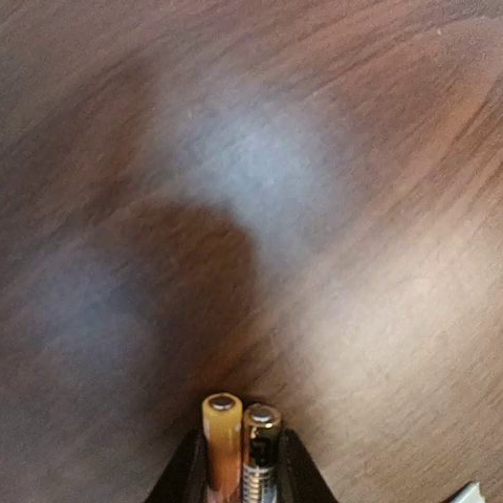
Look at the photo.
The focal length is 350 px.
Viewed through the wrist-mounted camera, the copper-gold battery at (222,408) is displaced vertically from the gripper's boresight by 0.7 in up.
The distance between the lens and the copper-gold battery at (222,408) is 3.3 in.
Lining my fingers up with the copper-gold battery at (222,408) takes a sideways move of 0.2 in to the left.
